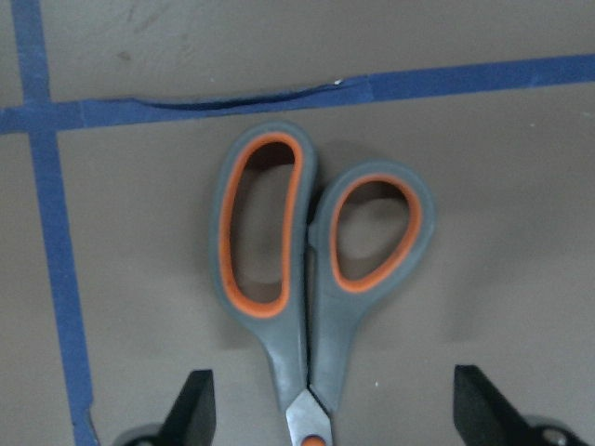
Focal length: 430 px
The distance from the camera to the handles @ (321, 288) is 15.3cm.
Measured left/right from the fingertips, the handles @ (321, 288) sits 0.4cm to the left.
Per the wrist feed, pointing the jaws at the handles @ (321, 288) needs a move up.
